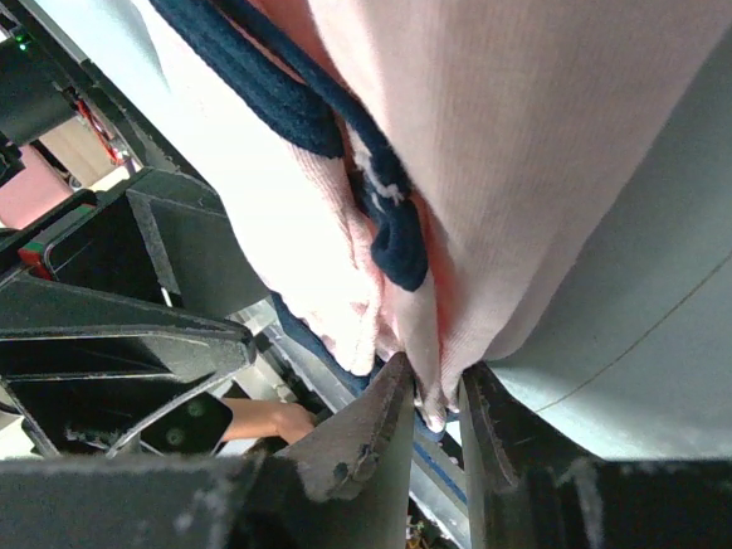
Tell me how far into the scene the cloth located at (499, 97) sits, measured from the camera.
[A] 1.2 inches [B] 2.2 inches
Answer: B
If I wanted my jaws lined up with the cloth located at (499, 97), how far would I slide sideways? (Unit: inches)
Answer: 0.3 inches to the right.
